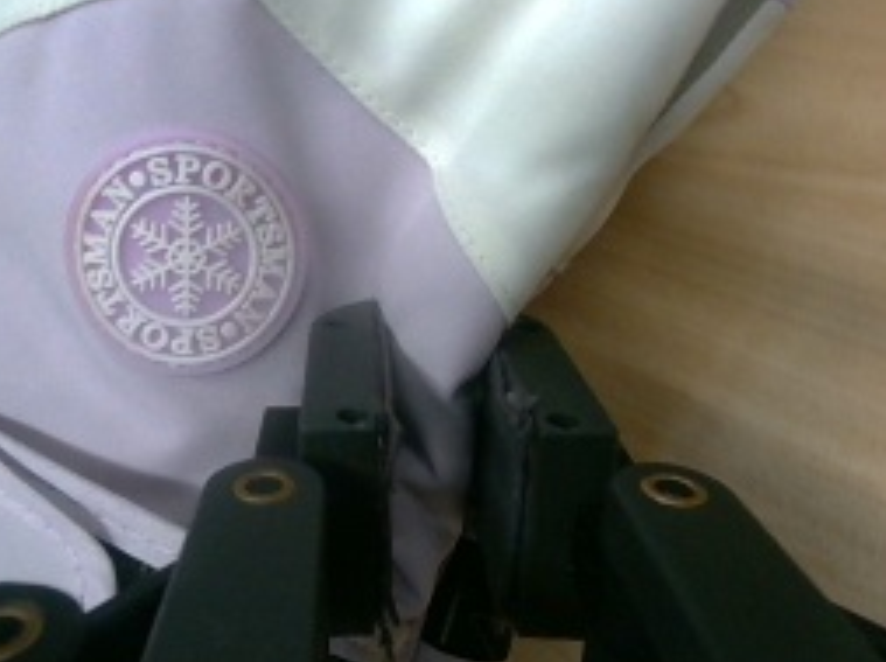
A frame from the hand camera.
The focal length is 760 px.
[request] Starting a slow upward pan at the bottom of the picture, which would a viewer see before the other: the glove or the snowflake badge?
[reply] the snowflake badge
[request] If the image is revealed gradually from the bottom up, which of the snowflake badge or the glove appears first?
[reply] the snowflake badge
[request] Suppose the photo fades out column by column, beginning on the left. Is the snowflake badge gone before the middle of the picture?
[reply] yes
